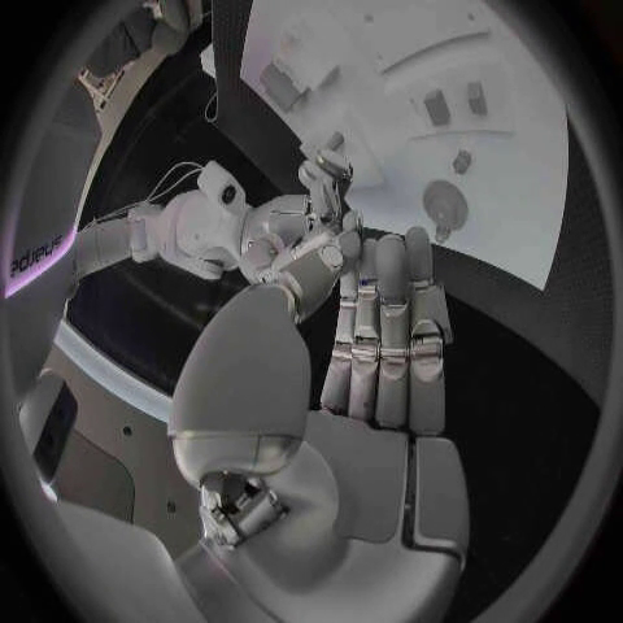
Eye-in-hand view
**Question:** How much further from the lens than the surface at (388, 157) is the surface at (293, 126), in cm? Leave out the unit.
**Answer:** 5.8

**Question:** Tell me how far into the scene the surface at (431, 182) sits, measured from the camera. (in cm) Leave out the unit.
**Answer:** 16.6

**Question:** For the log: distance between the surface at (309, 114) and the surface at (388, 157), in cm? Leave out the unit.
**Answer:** 13.5

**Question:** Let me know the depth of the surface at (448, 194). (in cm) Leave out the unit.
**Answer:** 15.1

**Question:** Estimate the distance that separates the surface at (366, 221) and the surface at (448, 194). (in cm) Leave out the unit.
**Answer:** 23.3

